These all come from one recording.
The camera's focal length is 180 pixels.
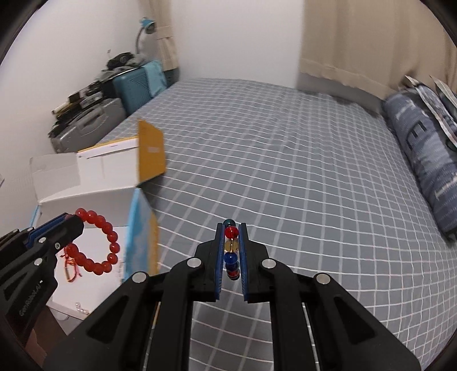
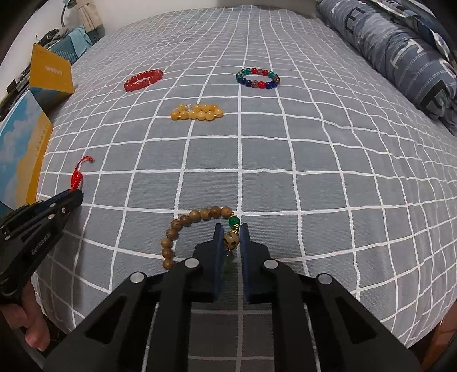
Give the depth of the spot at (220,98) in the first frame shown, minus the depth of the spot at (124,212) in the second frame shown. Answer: 28.7 inches
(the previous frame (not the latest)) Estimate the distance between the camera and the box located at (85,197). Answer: About 10.2 inches
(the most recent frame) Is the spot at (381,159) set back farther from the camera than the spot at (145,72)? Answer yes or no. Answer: No
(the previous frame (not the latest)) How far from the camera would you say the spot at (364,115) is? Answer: About 29.1 inches
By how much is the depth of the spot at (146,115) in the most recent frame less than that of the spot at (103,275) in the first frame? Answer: 2.8 inches
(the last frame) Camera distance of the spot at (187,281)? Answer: About 2.6 inches
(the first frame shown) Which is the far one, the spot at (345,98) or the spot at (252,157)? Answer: The spot at (345,98)
